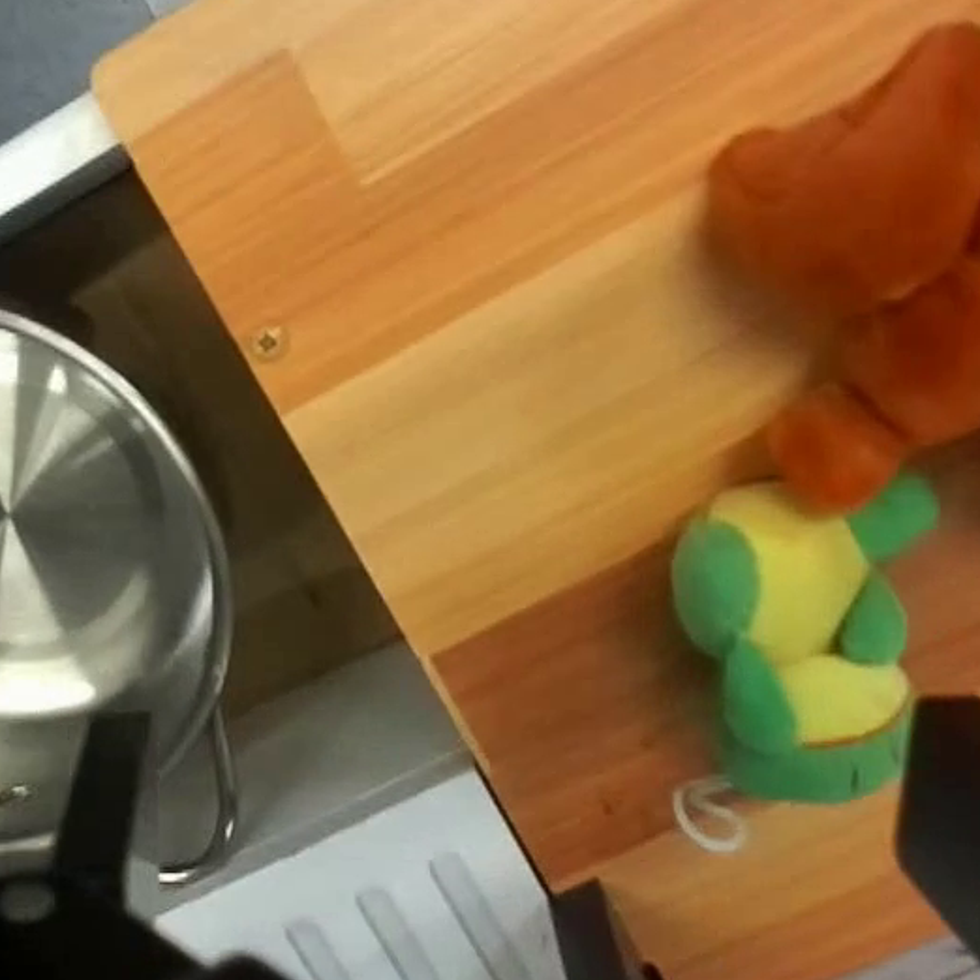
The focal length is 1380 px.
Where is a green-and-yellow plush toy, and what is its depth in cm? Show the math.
Position in the image: (789, 607)
Endpoints: (805, 511), (805, 800)
Size in the image = 800 − 511 = 289 px
True size ≈ 5.6 cm
Distance from the camera = focal length × true size ÷ size in the image = 1380 × 5.6 ÷ 289 = 26.7 cm
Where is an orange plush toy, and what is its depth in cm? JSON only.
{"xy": [898, 231], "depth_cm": 23.5}
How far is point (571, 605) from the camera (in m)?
0.284
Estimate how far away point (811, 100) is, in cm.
25.3
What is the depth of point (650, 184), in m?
0.260
